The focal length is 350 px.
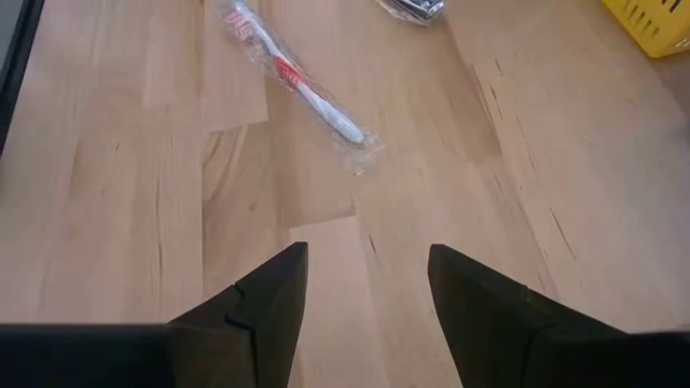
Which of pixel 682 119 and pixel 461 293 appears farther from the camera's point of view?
pixel 682 119

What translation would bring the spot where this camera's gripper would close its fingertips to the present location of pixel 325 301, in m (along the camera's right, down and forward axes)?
(-0.020, 0.037, 0.077)

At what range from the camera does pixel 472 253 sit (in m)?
0.19

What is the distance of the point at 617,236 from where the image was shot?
18.4 cm

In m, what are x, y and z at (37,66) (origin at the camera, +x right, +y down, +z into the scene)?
(-0.248, -0.106, 0.282)

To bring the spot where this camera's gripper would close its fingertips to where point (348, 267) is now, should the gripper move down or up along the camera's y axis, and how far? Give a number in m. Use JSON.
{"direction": "down", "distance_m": 0.020}

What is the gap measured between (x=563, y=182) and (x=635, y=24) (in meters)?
0.12

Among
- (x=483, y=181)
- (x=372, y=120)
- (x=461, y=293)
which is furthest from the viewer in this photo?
(x=372, y=120)

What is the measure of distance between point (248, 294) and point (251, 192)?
0.15m

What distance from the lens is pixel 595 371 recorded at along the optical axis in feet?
0.15

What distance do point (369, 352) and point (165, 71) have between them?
245 millimetres

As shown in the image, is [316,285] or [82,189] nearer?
[316,285]

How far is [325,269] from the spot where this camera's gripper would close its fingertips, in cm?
8.9

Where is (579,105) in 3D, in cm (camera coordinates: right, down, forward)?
(14.8, -5.7, 21.7)

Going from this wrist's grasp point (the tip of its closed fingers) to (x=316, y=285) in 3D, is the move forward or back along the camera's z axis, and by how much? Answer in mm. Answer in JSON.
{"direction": "forward", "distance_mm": 81}

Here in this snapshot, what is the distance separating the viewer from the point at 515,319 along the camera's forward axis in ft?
0.21

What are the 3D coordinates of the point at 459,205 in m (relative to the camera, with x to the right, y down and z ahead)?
(0.067, 0.005, 0.199)

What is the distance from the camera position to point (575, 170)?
0.20 m

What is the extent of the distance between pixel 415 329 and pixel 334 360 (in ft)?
0.14

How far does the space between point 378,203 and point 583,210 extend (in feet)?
0.37

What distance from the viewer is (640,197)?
0.625 ft

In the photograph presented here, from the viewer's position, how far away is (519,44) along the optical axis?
24.0cm

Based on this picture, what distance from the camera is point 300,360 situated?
176 millimetres

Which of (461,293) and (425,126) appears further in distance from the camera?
(425,126)

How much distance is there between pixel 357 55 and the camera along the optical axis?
0.823 ft

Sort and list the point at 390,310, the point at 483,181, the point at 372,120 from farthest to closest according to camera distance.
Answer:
the point at 372,120 → the point at 483,181 → the point at 390,310
